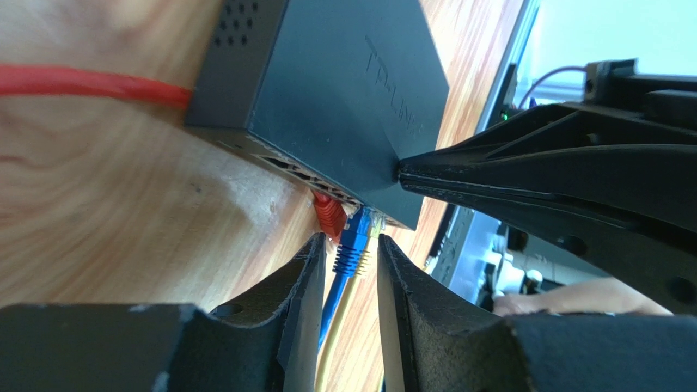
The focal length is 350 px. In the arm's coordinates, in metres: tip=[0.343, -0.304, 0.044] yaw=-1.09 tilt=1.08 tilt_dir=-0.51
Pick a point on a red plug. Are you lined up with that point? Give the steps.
Red plug: at (330, 211)
Spot straight below the gripper: (291, 225)
Gap right in the picture ≈ 0.020 m
Gap up in the picture ≈ 0.002 m
Picture right, in the arm's axes = (cos(yaw), sin(yaw)) = (cos(-1.09), sin(-1.09)) = (0.462, -0.887)
Picture up, in the arm's axes = (-sin(yaw), cos(yaw)) = (0.887, 0.462)
Move = gap right × picture right + gap up × picture up = 0.020 × (0.462, -0.887) + 0.002 × (0.887, 0.462) = (0.011, -0.017) m
Target = tip + move = (0.343, -0.304) + (0.011, -0.017) = (0.354, -0.321) m
Distance to move = √(0.011² + (-0.017)²) = 0.02025 m
Lined up (within 0.02 m)? 0.02025 ≥ 0.02, so no
